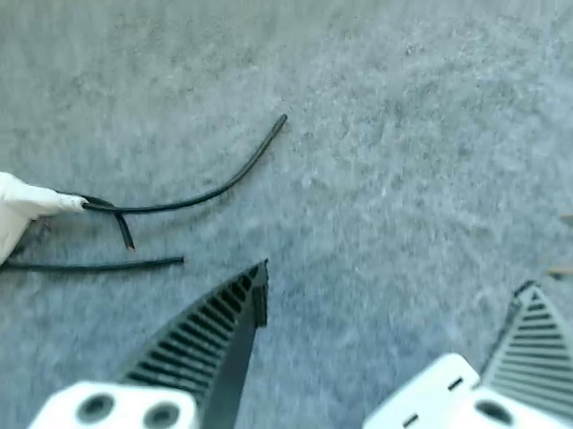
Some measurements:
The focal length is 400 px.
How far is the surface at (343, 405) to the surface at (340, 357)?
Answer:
2.0 cm
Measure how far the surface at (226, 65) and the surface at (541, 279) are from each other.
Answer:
24.2 cm
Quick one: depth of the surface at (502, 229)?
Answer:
20.2 cm
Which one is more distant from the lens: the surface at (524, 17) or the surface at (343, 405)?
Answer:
the surface at (524, 17)
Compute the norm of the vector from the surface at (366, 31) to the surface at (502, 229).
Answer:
17.4 cm
